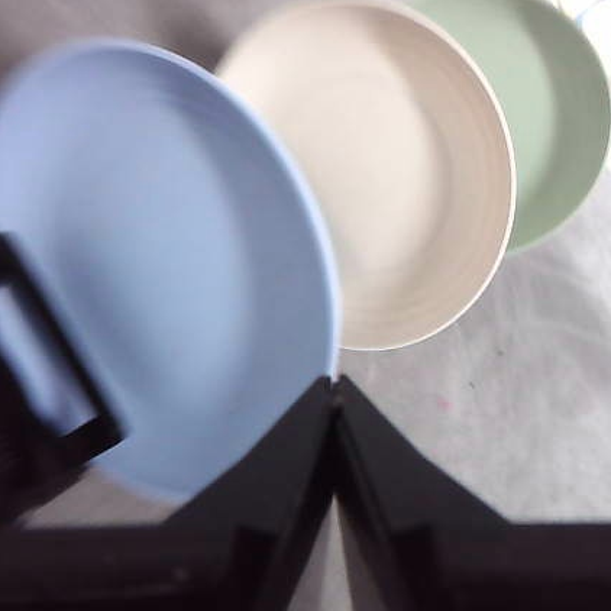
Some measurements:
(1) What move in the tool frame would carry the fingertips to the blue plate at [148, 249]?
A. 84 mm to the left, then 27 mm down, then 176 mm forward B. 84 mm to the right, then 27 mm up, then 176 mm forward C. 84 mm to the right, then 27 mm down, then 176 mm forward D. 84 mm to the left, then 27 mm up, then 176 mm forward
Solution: A.
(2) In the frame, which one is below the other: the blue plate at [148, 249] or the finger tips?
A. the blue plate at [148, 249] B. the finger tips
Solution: B.
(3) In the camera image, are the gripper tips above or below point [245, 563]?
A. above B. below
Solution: A.
